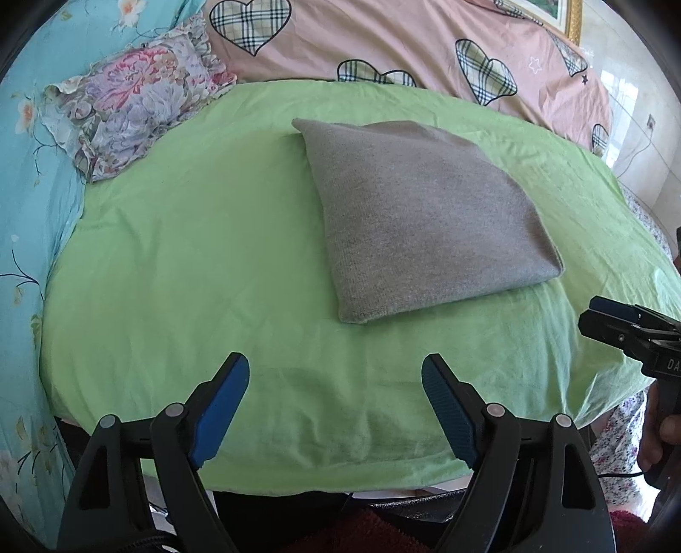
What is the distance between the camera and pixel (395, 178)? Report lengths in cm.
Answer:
22.4 cm
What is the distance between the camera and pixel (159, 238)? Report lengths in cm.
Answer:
23.4 cm
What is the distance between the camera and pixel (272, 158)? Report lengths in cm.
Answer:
34.3 cm
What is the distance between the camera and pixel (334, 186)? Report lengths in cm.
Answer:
22.6 cm
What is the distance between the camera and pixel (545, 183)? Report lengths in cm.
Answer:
40.5 cm
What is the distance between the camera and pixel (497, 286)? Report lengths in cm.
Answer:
19.6 cm
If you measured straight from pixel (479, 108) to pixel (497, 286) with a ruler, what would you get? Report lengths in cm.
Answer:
68.3 cm
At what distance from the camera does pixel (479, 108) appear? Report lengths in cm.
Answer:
55.1 cm
